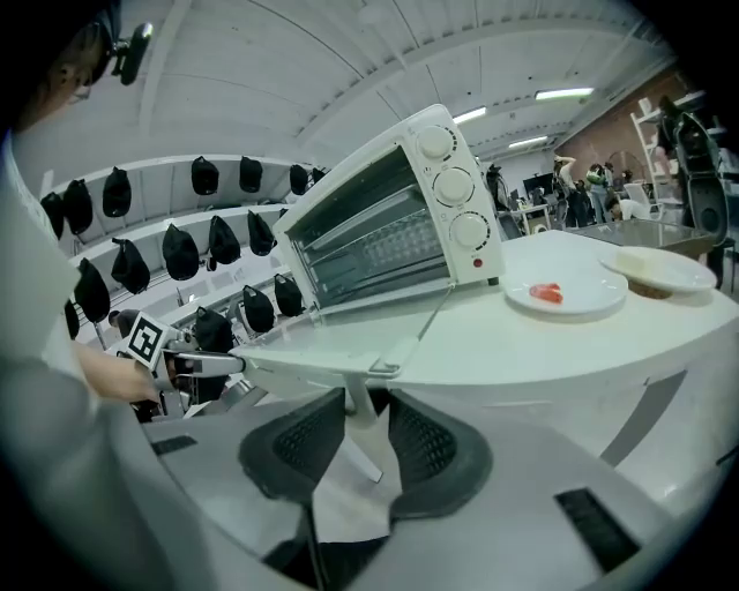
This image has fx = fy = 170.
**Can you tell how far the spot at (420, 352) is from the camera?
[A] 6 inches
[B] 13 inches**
[A]

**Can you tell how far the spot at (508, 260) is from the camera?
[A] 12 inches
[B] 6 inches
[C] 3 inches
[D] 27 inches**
[A]

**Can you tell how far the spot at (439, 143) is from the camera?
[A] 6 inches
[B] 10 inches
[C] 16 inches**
[A]

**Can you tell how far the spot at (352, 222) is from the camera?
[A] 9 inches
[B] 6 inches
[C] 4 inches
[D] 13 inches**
[D]

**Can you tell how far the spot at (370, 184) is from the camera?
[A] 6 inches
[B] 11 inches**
[B]

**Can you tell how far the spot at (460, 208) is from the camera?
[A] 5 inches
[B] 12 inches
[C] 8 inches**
[C]

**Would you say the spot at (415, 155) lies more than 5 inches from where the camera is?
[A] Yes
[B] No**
[A]

